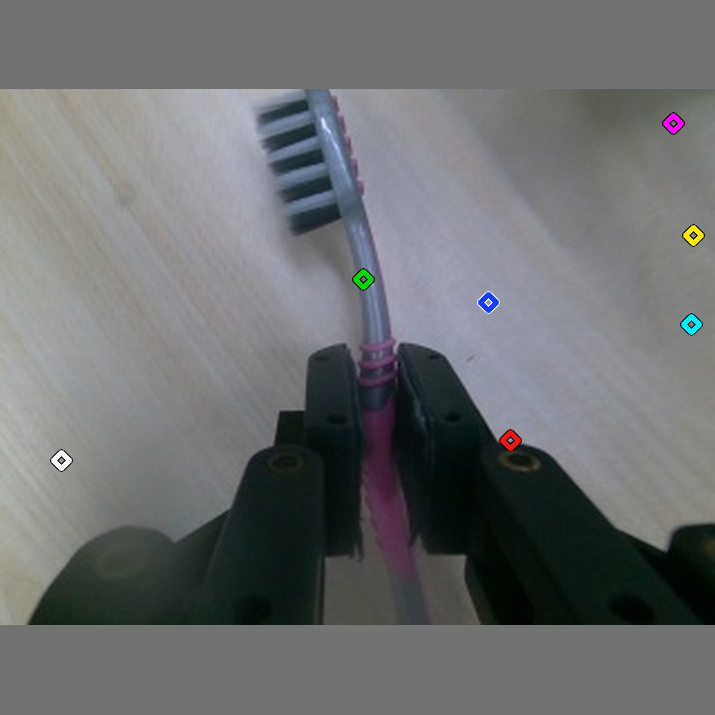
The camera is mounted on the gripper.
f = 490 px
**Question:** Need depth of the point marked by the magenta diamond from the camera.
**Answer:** about 12.6 cm

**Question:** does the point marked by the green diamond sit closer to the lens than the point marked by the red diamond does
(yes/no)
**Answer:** yes

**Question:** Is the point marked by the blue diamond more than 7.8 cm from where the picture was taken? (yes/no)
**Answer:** yes

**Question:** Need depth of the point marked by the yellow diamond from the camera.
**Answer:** about 12.6 cm

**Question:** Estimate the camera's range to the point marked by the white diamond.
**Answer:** about 11.7 cm

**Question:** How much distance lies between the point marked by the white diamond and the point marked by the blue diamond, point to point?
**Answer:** about 11.4 cm

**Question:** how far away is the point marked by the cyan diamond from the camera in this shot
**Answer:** about 12.5 cm

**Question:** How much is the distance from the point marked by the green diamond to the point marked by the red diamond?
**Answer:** about 5.9 cm

